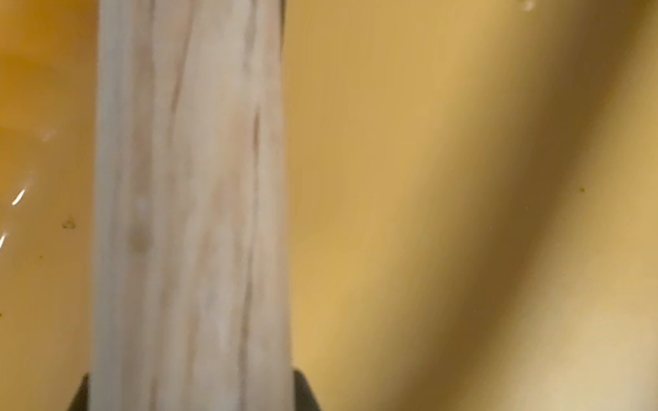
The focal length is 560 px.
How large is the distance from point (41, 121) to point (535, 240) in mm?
136

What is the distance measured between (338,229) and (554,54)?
6.6 cm

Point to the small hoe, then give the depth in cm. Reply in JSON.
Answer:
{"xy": [189, 44], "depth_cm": 6.3}

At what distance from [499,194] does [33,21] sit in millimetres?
128

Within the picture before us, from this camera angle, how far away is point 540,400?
0.517 feet

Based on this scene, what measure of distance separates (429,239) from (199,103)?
10.2 cm

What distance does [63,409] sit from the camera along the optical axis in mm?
168

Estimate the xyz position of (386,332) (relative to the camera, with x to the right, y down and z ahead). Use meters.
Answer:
(0.013, 0.029, 0.160)

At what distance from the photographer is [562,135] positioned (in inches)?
5.99

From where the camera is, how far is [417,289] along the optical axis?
0.158 m

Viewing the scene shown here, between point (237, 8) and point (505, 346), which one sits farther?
point (505, 346)

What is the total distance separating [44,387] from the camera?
6.60 inches

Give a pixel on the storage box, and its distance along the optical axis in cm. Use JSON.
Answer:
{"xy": [469, 127], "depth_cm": 15.4}

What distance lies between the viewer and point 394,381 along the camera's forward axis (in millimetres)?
160

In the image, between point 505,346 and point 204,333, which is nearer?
point 204,333

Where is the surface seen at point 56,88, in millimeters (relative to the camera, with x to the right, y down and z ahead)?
(-80, -32, 152)

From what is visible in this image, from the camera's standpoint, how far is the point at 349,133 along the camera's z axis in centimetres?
15.6

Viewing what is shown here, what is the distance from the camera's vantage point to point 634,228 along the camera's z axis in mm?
152
